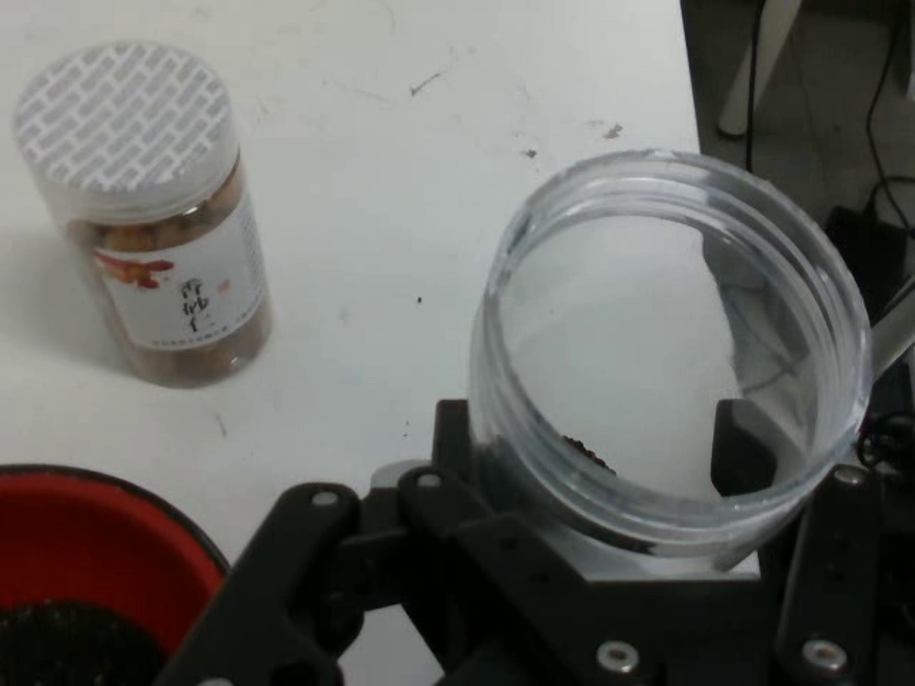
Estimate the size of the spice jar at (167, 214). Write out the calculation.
Actual size ≈ 13.0 cm
Edges: (89, 49), (241, 368)
Size in pixels = √((241 − 89)² + (368 − 49)²) = 353 px
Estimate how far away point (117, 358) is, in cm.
35.3
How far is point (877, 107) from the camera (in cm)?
124.8
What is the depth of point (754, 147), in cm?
118.8
